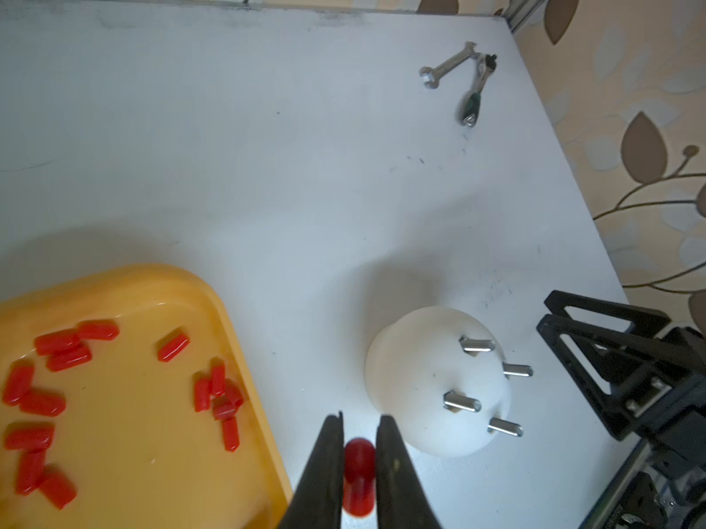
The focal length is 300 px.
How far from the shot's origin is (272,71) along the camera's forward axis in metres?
0.338

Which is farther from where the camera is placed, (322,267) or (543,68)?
(543,68)

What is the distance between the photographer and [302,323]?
0.293 m

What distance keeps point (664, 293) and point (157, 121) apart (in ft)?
2.621

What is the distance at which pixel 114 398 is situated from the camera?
22.7 centimetres

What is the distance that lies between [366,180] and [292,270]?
13.8 centimetres

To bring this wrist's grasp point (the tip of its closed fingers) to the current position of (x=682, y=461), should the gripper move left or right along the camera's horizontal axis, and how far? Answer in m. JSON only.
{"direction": "right", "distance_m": 0.196}

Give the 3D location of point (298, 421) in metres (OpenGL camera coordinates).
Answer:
(-0.050, -0.135, -0.274)

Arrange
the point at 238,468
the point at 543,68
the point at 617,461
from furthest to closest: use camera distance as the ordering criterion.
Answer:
the point at 543,68
the point at 617,461
the point at 238,468

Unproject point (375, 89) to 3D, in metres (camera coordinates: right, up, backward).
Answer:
(0.031, 0.217, -0.389)

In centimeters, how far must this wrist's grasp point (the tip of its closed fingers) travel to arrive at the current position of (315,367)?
20.2

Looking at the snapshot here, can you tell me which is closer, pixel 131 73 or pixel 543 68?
pixel 131 73

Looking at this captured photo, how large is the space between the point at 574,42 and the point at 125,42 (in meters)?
0.685

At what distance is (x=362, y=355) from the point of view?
309 mm

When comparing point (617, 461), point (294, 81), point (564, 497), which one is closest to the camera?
point (294, 81)

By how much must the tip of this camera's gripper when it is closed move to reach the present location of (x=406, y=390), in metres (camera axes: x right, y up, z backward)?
(0.039, -0.042, -0.134)

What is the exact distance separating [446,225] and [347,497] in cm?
34.6

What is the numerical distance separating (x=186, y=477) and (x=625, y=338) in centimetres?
33.3

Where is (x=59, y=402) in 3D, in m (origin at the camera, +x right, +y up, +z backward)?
(-0.205, -0.090, -0.213)

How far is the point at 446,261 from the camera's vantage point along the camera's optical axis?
37.5 cm

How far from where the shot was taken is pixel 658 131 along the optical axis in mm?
463

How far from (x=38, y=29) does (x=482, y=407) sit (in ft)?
1.542

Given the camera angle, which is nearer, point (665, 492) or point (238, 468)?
point (238, 468)

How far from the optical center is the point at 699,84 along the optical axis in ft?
1.357

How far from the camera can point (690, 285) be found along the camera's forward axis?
1.582 feet

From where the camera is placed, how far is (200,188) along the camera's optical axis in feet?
0.930

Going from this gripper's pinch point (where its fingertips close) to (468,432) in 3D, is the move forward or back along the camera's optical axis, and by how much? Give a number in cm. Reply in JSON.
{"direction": "forward", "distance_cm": 12.2}
